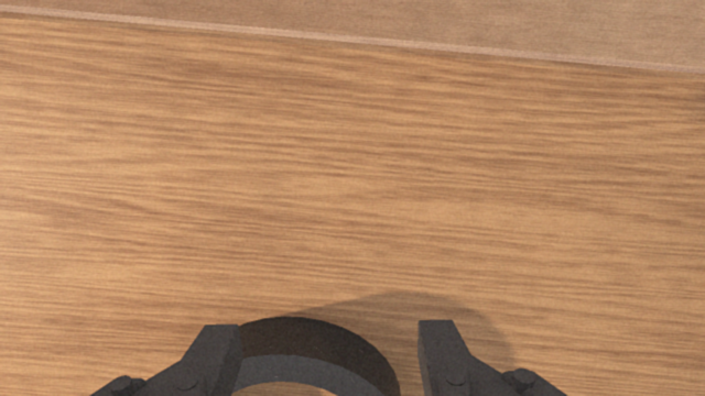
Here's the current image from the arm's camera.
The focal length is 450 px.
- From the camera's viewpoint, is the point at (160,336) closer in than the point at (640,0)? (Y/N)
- Y
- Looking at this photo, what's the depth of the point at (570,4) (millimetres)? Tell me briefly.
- The camera is separated from the point at (570,4) by 1008 millimetres.
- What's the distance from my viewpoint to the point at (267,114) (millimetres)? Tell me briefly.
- The point at (267,114) appears at a camera distance of 168 millimetres.
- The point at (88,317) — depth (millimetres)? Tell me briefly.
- From where the picture was taken, the point at (88,317) is about 210 millimetres away.
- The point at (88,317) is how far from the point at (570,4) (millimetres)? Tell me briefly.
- The Euclidean distance from the point at (570,4) to the point at (88,317) measures 1114 millimetres.
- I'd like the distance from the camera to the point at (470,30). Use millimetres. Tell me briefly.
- The z-distance from the camera to the point at (470,30) is 1035 millimetres.
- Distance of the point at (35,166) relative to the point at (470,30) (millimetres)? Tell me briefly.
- Taking depth into account, the point at (470,30) and the point at (35,166) are 1014 millimetres apart.
